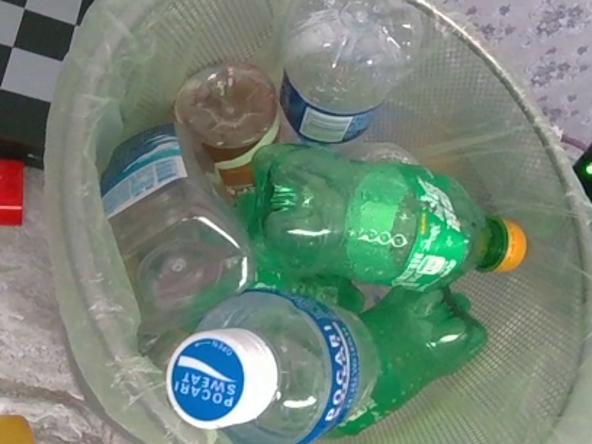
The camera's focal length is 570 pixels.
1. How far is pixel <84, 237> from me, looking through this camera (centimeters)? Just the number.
18.4
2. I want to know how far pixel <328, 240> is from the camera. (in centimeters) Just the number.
25.5
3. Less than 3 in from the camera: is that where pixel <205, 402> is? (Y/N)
N.
